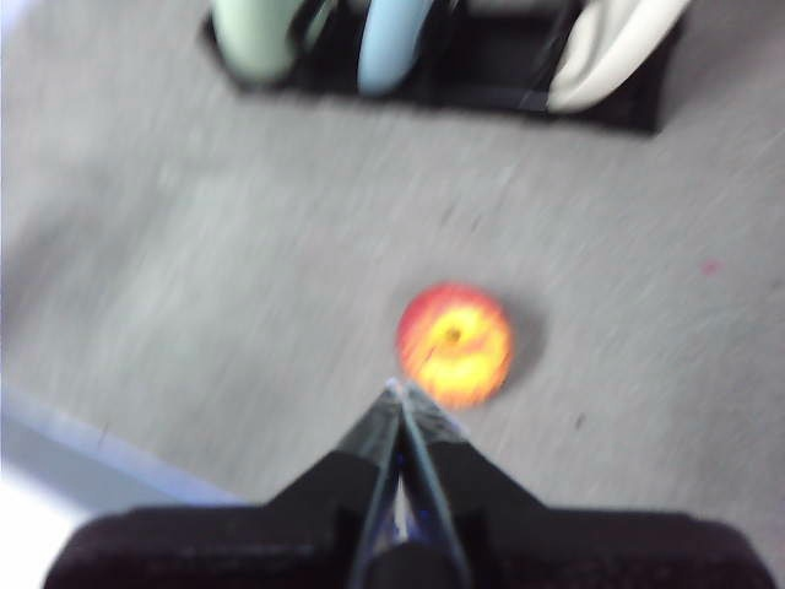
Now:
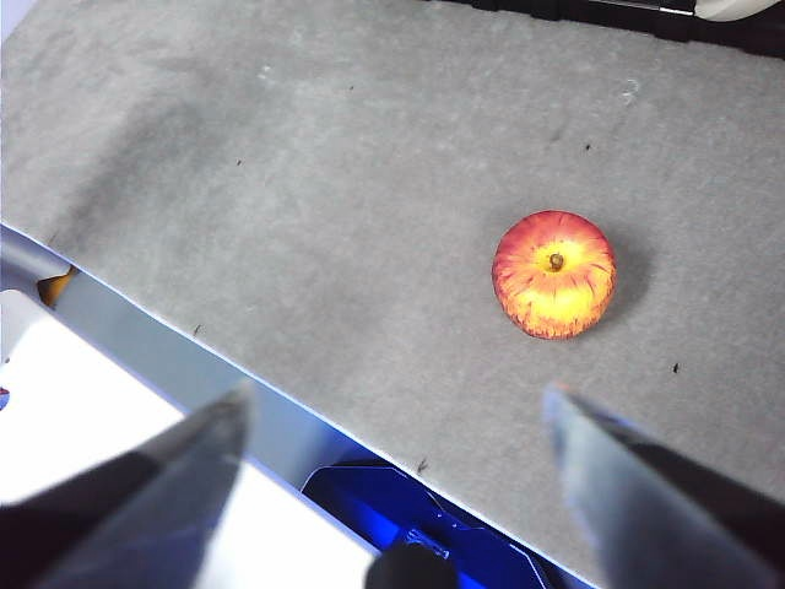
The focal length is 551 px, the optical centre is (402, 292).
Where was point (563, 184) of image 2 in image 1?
[458, 258]
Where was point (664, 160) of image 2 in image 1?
[543, 229]
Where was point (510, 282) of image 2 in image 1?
[414, 355]
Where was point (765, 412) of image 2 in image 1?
[664, 455]
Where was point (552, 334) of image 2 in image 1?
[460, 402]
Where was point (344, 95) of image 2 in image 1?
[244, 191]
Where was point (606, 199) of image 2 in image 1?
[497, 269]
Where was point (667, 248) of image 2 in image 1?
[556, 309]
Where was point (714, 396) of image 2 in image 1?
[616, 445]
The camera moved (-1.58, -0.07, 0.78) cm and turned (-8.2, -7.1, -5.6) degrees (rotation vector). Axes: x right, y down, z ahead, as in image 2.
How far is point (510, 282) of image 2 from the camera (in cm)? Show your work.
In image 1: (414, 355)
Lens distortion: small
Without the rotation = (414, 355) rotated by (8.2, 7.1, 5.6) degrees = (480, 280)
Parallax in x = 480 − 510 = -30 px
Pixels from centre = 480 − 402 = 78 px
Depth = (focal length × move right − pixels from centre × move ahead) / parallax = (551 × (-1.58) − 78 × 0.78) / (-30) = (-870.58 − 60.84) / (-30) = -931.42 / (-30) = 31.0 cm
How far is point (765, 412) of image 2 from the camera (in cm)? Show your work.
In image 1: (664, 455)
Lens distortion: small
Without the rotation = (664, 455) rotated by (8.2, 7.1, 5.6) degrees = (727, 409)
Parallax in x = 727 − 765 = -38 px
Pixels from centre = 727 − 402 = 325 px
Depth = (focal length × move right − pixels from centre × move ahead) / parallax = (551 × (-1.58) − 325 × 0.78) / (-38) = (-870.58 − 253.5) / (-38) = -1124.08 / (-38) = 29.6 cm
